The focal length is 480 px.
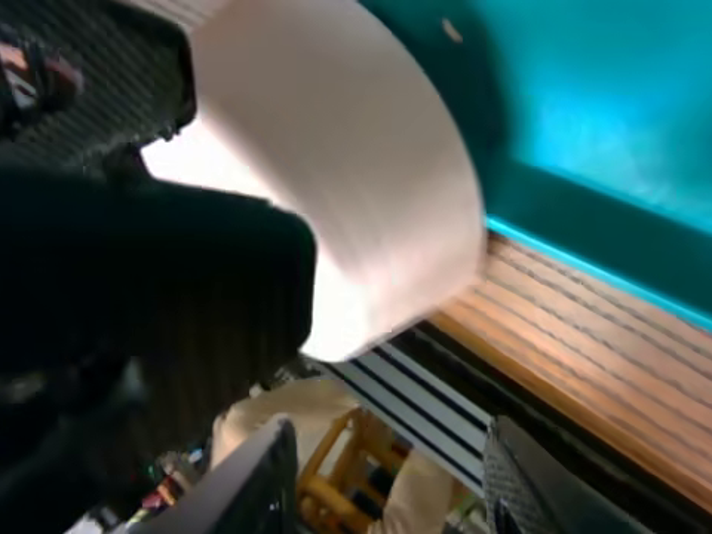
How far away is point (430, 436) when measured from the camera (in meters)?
0.219

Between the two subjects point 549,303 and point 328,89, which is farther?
point 549,303

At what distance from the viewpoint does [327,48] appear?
108 mm

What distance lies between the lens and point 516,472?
2.81 inches

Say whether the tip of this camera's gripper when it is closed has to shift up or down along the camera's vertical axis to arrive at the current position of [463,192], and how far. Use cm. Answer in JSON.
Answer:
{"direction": "up", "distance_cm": 5.3}

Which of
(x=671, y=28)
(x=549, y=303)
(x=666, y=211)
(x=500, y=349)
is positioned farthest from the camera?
(x=500, y=349)

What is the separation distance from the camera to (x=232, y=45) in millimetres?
108

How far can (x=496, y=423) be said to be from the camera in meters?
0.088

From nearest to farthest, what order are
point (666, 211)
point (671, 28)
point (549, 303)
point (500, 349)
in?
point (671, 28), point (666, 211), point (549, 303), point (500, 349)

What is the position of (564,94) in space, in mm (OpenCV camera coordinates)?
(52, -43, 116)

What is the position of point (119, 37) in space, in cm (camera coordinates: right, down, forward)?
(-3.5, -3.4, 7.4)

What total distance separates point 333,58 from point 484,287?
96 millimetres

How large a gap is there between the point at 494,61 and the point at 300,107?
5.5 cm

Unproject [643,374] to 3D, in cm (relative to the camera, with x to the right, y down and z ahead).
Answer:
(8.9, 3.4, 14.3)

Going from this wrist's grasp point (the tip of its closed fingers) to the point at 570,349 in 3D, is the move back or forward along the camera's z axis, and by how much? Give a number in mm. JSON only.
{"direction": "forward", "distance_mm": 63}

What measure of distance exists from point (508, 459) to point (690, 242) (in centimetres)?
7.8

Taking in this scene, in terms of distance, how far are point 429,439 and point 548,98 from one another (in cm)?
16.1

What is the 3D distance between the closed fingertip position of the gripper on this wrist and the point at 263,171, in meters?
0.062

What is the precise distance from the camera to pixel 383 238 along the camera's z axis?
4.45 inches

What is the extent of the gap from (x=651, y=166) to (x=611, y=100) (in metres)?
0.019

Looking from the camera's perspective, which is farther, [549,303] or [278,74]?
[549,303]

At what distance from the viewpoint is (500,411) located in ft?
0.605

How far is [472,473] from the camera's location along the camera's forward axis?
8.47 inches

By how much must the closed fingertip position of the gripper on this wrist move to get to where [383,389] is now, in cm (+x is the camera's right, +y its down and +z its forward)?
(0.7, 2.3, 13.1)

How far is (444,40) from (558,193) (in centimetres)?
5.2

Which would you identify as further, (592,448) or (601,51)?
(592,448)

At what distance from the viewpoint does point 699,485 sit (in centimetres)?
15.1
